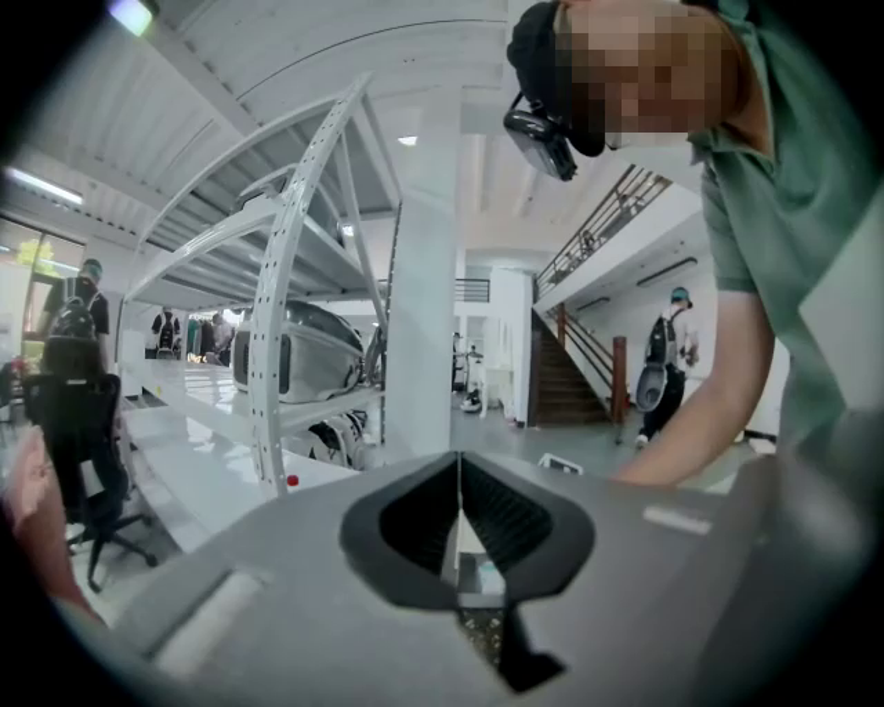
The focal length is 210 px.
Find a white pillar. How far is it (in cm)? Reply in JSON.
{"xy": [421, 308], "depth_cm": 66.8}
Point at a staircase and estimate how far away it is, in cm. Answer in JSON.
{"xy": [567, 398], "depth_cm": 300.5}
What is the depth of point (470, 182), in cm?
479.9
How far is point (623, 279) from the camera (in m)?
3.108
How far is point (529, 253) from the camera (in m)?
6.168
